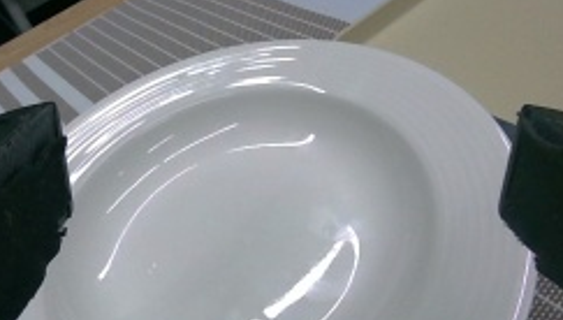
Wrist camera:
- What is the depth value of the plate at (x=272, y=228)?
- 8.3 in.
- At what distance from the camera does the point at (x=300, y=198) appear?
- 8.6 in.
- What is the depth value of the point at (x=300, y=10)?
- 13.5 in.
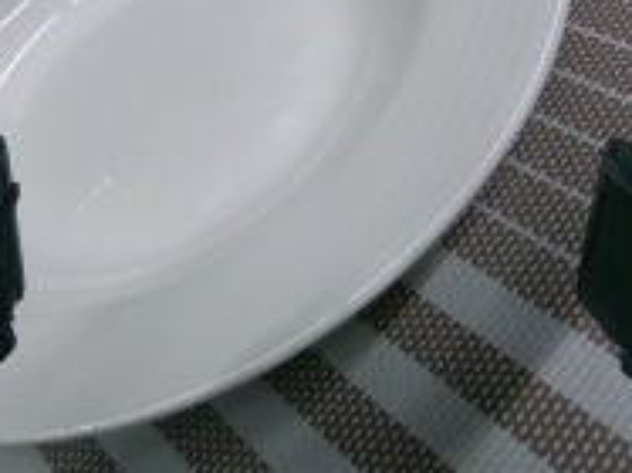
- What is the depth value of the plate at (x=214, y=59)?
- 7.6 in.
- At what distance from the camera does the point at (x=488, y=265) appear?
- 5.9 in.
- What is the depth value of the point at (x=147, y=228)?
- 6.8 in.
